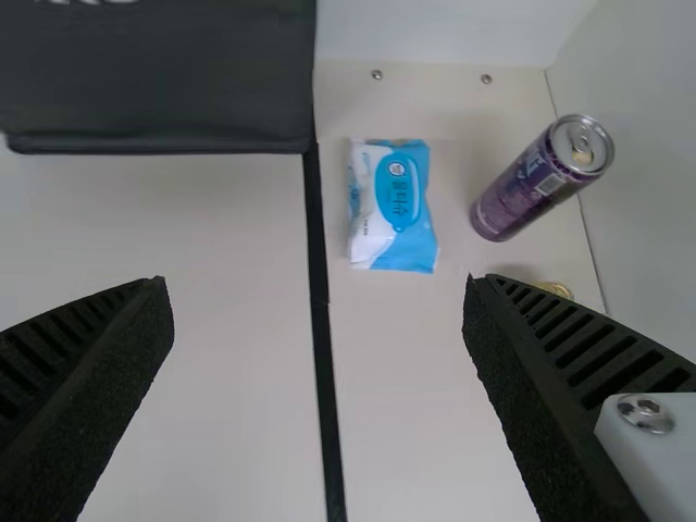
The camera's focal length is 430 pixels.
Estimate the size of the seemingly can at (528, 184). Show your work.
Actual size ~ 15.5 cm
Opposite edges: (474, 226), (604, 129)
Apparent size = sqrt((604 - 474)**2 + (226 - 129)**2) = 162 px
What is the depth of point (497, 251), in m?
0.468
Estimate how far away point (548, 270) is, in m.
0.471
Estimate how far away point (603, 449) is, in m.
0.061
